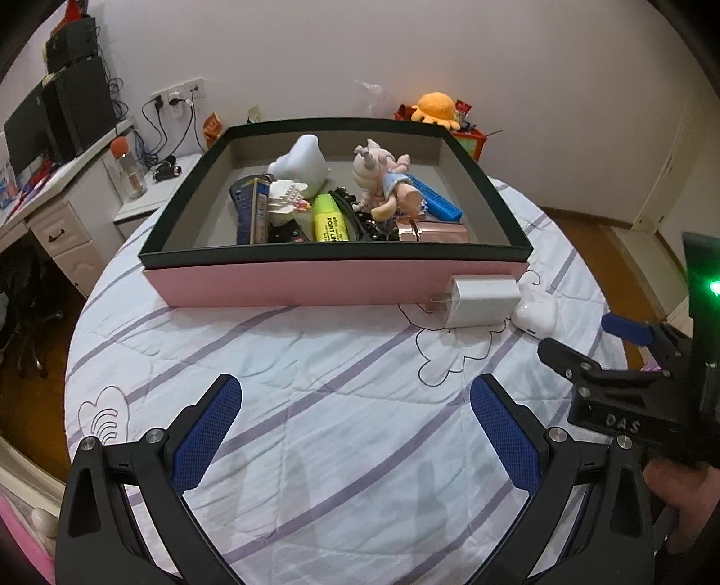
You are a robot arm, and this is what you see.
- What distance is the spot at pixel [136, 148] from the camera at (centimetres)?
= 80.2
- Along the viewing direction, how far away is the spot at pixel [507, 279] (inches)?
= 6.8
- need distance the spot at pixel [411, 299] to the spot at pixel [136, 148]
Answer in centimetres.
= 132.9
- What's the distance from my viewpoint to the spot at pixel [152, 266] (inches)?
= 6.2
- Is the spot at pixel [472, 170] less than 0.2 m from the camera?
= No.
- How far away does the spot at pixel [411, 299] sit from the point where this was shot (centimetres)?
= 19.8
